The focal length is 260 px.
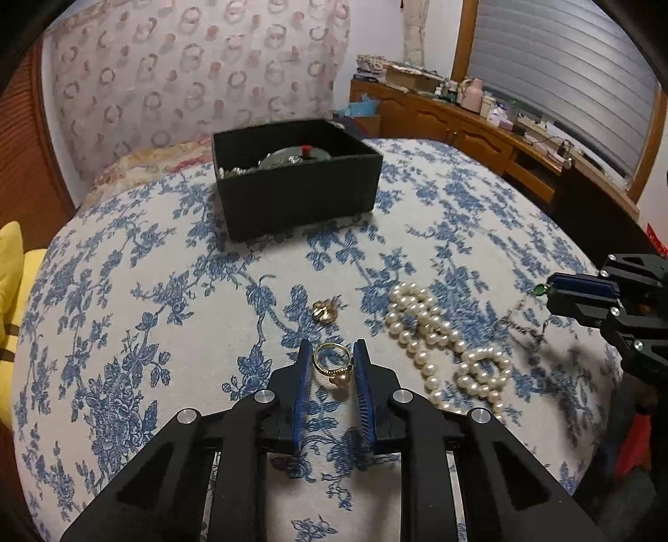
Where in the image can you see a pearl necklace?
(443, 338)

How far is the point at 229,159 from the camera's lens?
0.235 m

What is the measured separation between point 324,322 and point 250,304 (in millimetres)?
47

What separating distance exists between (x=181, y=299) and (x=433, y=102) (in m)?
1.690

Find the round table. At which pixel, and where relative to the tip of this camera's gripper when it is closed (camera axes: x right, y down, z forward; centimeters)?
(125, 292), offset (-15.8, -2.8, 1.8)

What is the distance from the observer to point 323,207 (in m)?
0.199

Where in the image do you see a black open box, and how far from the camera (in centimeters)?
[297,175], 16.6 centimeters

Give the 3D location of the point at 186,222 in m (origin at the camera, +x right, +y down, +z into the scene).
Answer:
(-0.134, -0.056, 0.202)

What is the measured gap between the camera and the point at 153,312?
0.141 metres

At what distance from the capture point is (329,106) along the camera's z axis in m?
1.807

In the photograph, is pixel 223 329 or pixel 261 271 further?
pixel 261 271

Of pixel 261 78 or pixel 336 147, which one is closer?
pixel 336 147

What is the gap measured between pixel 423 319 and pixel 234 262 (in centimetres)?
13.3

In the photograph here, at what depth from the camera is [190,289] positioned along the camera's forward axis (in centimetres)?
15.7

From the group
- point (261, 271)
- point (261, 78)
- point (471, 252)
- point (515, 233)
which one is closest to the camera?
point (261, 271)

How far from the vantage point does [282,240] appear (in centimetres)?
19.3

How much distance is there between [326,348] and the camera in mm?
140

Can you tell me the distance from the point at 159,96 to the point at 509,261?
2.107 metres

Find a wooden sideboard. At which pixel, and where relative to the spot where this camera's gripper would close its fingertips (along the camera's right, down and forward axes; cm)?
(480,134), offset (78.5, -83.5, 90.3)

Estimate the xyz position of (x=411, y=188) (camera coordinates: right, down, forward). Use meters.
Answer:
(0.089, -0.108, 0.268)

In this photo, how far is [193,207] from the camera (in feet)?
0.714

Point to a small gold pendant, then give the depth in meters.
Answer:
(324,311), 0.152 meters
